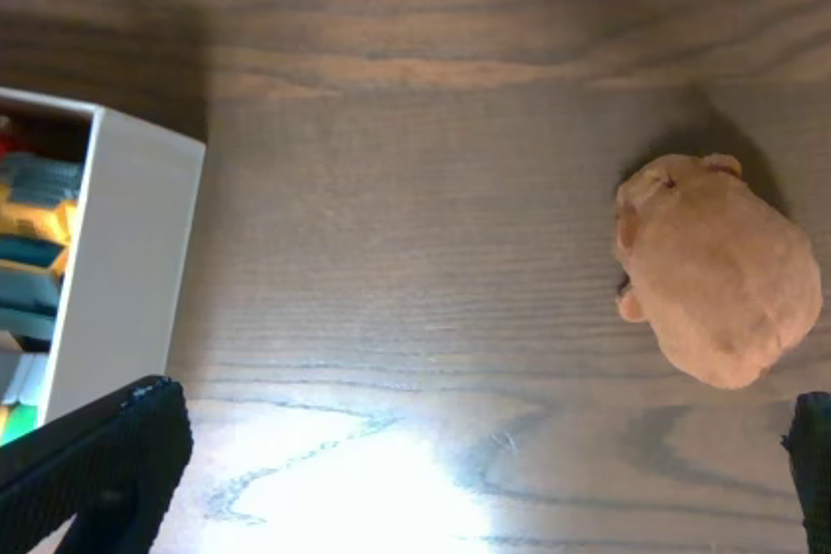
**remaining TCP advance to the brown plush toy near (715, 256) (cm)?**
17.5 cm

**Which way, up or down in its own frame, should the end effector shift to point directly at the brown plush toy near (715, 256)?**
down

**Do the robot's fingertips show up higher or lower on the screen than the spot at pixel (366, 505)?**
higher

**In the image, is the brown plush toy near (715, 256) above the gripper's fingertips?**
yes

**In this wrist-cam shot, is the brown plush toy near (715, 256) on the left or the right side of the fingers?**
right

